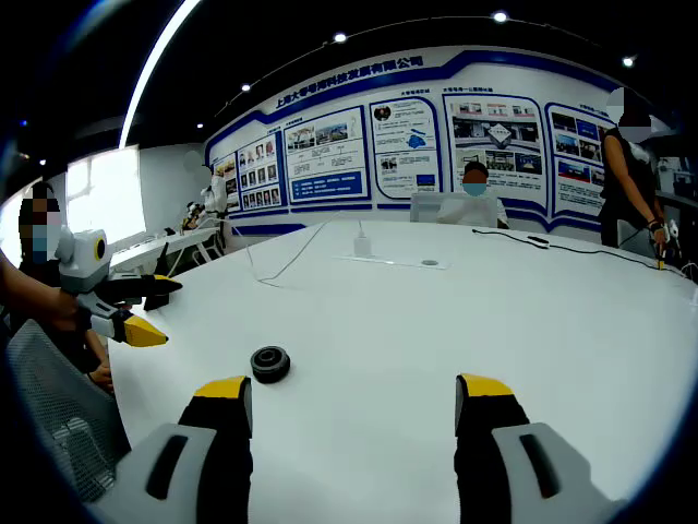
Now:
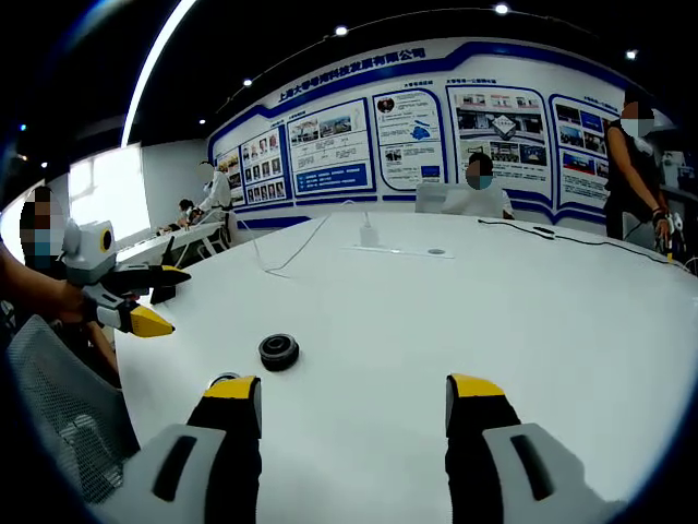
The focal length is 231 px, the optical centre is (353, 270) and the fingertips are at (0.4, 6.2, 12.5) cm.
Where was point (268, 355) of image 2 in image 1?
[260, 367]
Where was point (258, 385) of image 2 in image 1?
[248, 386]
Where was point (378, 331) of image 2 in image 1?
[371, 343]
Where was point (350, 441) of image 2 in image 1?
[345, 452]
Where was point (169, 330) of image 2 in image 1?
[163, 340]
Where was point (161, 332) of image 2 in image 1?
[155, 342]
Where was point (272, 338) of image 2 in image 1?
[263, 351]
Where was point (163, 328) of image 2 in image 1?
[156, 337]
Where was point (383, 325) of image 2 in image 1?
[376, 338]
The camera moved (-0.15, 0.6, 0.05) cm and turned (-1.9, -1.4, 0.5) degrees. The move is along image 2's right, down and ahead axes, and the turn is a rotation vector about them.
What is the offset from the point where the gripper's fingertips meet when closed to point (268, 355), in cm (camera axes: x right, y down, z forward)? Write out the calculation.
Same point in image 1: (260, 367)
Lens distortion: too large to triangulate
Depth: about 20.9 cm
Right of the camera: about -8.4 cm
Down from the camera: about 8.5 cm
Offset = (right, down, depth) - fingertips = (-8.4, 8.5, 20.9) - (0.4, 6.2, 12.5) = (-8.8, 2.3, 8.4) cm
Between the fingers? no
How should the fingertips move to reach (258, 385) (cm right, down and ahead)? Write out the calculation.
Same point in image 1: (248, 386)
Lens distortion: too large to triangulate
Depth: about 9.3 cm
Right of the camera: about -4.5 cm
Down from the camera: about 5.4 cm
Offset = (right, down, depth) - fingertips = (-4.5, 5.4, 9.3) - (0.4, 6.2, 12.5) = (-4.9, -0.8, -3.2) cm
Between the fingers? maybe
